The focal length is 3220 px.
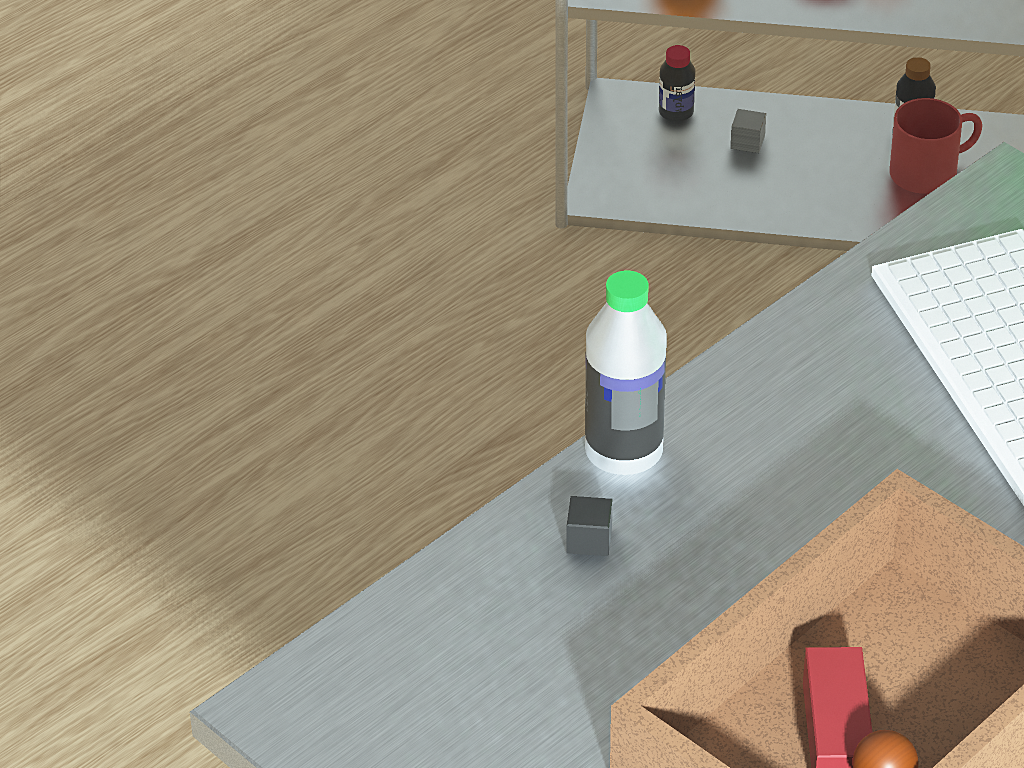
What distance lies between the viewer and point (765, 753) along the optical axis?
2.18 metres

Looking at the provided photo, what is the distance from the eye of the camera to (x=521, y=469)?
3.66 metres

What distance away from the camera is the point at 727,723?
86.52 inches

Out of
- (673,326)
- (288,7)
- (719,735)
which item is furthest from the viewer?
(288,7)

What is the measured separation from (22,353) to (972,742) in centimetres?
194.4

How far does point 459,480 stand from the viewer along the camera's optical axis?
11.958 ft

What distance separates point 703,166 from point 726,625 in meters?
1.90

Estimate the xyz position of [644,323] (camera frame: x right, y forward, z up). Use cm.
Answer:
(9.4, 229.4, 4.3)

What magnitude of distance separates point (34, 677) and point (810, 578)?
142.3 centimetres

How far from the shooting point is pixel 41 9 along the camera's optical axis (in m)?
4.29

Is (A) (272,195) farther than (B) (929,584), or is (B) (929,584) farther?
(A) (272,195)

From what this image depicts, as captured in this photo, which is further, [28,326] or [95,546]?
[28,326]

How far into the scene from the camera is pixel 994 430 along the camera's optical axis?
2386mm

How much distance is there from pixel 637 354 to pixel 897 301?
288 millimetres

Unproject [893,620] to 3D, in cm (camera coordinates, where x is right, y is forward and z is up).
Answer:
(26.8, 226.5, -16.6)

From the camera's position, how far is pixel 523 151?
13.344ft

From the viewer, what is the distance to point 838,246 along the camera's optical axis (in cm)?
392.0
